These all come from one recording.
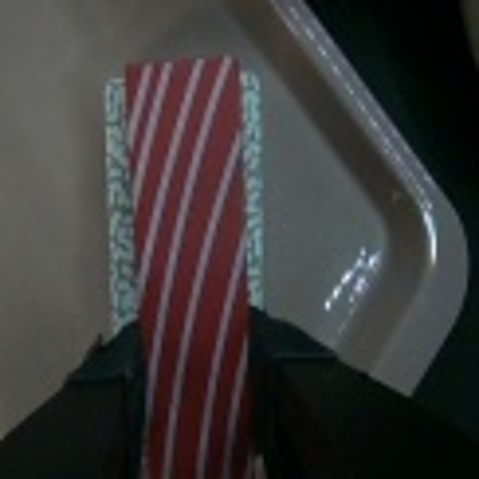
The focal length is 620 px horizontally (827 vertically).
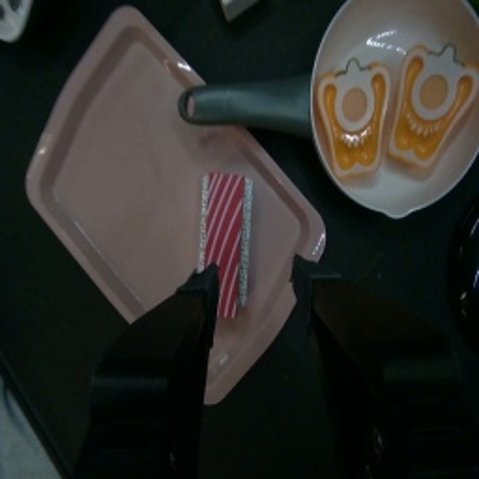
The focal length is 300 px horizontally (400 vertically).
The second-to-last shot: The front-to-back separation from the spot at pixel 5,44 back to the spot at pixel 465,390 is 0.9 inches.
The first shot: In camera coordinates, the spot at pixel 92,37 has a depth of 6.1 inches.
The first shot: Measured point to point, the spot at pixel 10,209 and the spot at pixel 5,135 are 0.6 inches apart.
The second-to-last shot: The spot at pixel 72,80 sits 6.1 inches from the camera.
